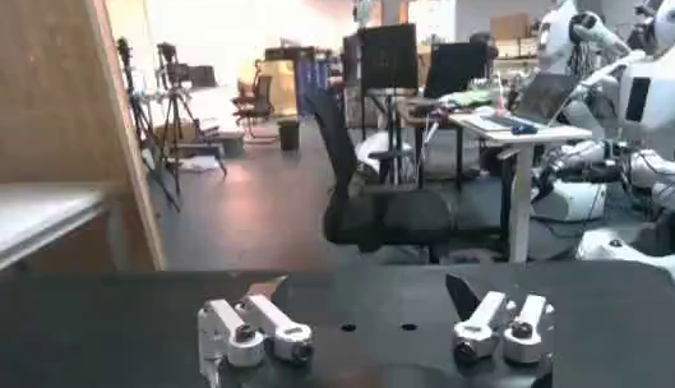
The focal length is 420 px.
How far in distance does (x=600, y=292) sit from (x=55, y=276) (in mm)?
841

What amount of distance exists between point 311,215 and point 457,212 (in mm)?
1115

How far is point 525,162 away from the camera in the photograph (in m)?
1.633

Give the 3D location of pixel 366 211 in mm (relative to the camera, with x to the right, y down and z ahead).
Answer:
(122, 70, 1715)

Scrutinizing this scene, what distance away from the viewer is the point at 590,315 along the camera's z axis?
1.657ft

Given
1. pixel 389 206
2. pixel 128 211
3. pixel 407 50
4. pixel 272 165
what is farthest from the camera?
pixel 272 165

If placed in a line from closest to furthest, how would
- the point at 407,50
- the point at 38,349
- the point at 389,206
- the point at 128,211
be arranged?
the point at 38,349
the point at 128,211
the point at 389,206
the point at 407,50

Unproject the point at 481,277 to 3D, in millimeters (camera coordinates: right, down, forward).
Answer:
(213, 123, 609)

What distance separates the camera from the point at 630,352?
442mm

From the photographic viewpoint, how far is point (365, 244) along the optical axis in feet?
5.770

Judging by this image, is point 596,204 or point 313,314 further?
point 596,204

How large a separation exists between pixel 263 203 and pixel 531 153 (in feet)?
8.136

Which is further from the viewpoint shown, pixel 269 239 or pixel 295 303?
pixel 269 239

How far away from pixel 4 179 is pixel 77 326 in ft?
4.068

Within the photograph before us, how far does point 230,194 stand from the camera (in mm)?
3911

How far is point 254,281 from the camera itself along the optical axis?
64.6 centimetres

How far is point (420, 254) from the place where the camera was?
2.617m

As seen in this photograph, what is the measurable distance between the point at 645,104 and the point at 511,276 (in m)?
1.585

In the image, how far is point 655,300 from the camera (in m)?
0.523

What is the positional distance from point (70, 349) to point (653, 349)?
0.679 meters

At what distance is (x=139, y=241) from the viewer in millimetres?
1309

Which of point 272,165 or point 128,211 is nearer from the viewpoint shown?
point 128,211

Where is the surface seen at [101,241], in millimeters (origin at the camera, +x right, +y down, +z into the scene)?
(-755, 152, 1349)
